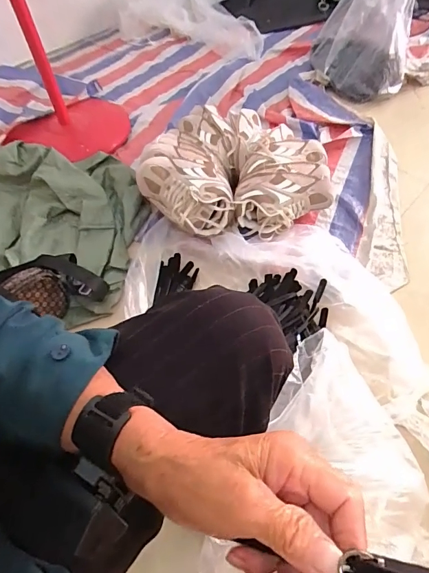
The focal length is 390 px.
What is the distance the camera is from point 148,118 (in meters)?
1.442

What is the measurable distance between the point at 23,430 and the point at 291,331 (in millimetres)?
561

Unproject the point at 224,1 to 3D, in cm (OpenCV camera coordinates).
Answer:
(5.7, -153.5, 199.3)

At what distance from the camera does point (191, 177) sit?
36.71 inches

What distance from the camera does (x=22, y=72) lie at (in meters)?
1.602

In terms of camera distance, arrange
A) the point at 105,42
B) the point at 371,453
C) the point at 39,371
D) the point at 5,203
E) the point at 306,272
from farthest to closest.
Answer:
the point at 105,42, the point at 5,203, the point at 306,272, the point at 371,453, the point at 39,371

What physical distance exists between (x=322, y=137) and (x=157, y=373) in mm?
1090

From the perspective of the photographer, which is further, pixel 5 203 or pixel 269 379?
pixel 5 203

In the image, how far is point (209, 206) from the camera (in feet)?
2.998

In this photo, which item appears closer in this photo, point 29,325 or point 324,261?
point 29,325

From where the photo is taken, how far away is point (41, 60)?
1280 millimetres

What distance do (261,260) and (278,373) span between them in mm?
530

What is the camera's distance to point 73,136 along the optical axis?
52.92 inches

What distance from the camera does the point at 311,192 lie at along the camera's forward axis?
3.010ft

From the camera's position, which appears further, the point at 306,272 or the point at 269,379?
the point at 306,272

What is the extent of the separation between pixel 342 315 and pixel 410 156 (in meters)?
0.647

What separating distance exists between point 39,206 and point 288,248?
0.712 meters

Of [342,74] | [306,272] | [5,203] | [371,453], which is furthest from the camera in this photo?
[342,74]

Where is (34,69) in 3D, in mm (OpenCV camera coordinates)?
(-742, -899, 1611)

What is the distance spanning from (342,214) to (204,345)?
0.833 m

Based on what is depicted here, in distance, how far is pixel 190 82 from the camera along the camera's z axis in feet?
5.020

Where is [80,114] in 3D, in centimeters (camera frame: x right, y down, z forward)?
(-47.4, -61.7, 138.9)

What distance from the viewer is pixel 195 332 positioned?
0.323 metres
